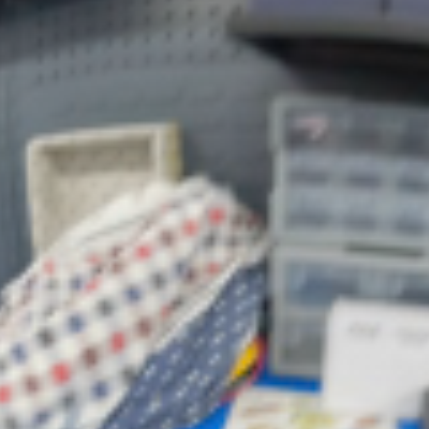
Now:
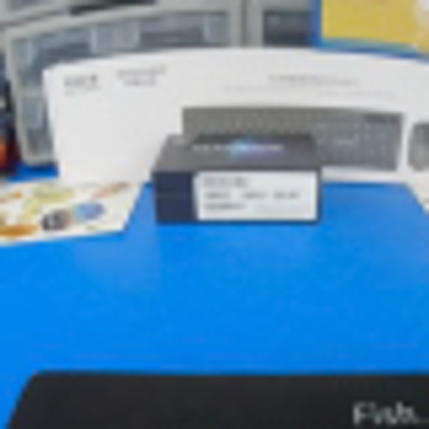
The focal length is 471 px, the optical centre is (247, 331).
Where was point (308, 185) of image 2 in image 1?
out of view
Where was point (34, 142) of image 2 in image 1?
[288, 355]
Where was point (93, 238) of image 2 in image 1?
out of view
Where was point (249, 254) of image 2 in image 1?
out of view
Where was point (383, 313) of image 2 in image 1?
out of view
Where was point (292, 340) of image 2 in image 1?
out of view
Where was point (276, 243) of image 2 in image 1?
out of view
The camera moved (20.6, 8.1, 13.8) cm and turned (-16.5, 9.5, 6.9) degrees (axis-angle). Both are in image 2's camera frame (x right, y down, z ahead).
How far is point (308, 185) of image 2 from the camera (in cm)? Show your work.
In image 1: out of view, so can't triangulate
Depth ≈ 39.0 cm
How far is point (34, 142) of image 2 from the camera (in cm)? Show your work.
In image 1: (288, 355)
Lens distortion: too large to triangulate
Depth ≈ 51.2 cm
